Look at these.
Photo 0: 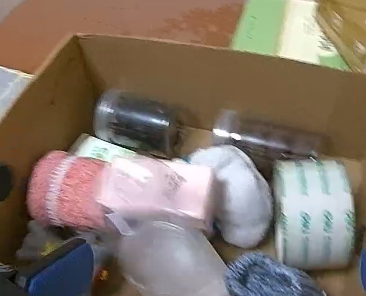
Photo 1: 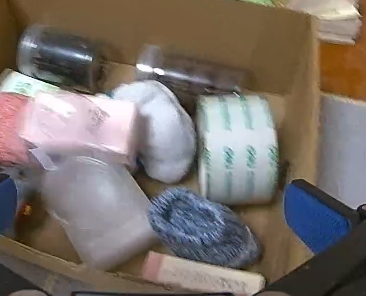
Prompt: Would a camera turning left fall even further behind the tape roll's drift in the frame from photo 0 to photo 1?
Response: no

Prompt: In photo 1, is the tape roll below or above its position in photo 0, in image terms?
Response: above

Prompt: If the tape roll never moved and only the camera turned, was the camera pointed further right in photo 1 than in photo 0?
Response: yes

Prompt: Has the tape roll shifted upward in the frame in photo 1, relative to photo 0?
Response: yes

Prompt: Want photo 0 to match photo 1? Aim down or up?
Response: down

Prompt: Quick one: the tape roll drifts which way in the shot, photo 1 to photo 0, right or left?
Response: right

